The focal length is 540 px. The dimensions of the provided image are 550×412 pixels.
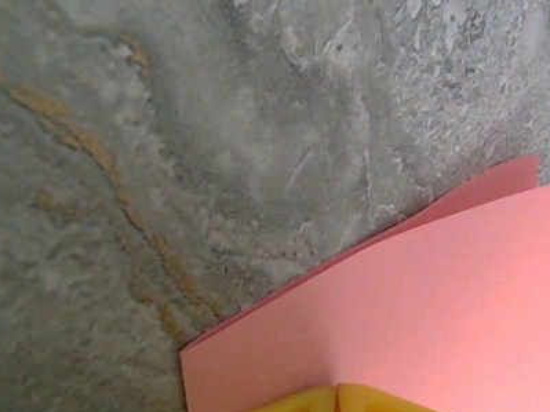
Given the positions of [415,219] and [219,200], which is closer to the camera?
[219,200]

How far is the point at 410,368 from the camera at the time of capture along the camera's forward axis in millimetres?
105

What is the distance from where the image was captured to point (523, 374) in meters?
0.15

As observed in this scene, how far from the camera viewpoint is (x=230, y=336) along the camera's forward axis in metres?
0.07

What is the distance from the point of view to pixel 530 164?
13.0 centimetres

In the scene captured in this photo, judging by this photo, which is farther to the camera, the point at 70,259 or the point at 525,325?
the point at 525,325

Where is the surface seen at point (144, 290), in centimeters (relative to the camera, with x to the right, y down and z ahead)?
(-1.4, 0.9, 6.2)

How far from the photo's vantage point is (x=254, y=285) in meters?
0.07

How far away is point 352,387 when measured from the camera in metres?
0.09

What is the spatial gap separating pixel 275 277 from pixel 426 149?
39mm

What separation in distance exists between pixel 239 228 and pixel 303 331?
0.89 inches

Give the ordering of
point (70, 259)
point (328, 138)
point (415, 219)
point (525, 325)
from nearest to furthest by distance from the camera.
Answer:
point (70, 259)
point (328, 138)
point (415, 219)
point (525, 325)

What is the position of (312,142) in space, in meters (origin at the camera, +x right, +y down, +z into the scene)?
(0.005, -0.009, 0.074)

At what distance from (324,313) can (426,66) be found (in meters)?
0.04

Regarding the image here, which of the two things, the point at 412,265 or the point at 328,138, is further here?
the point at 412,265

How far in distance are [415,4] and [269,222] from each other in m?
0.04

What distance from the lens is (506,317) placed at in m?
0.13

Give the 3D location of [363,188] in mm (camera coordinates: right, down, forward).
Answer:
(14, -3, 85)

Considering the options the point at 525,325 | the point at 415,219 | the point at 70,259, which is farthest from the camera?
the point at 525,325

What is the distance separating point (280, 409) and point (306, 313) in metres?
0.01

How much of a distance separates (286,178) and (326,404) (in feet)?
0.11

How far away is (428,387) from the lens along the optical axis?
112 mm

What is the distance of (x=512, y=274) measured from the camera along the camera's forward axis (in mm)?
128
